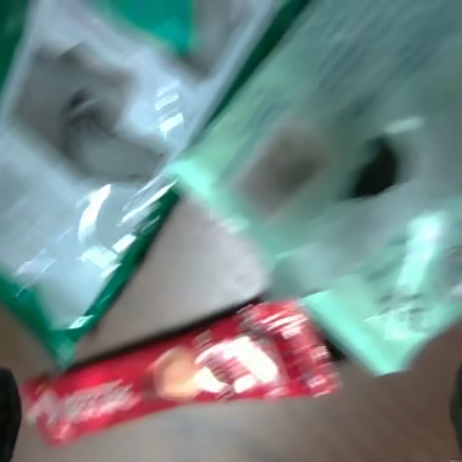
Along the gripper's pointing direction, would the package seen at (439, 135) lie beyond a 3 centimetres advance?

No

Do we move right or left to line up with the package seen at (439, 135)? Reply in plain English.

The package seen at (439, 135)? right.

in the cam frame, jaws up or down toward the package seen at (439, 135)
Reply in plain English.

It has to go up to point at the package seen at (439, 135).

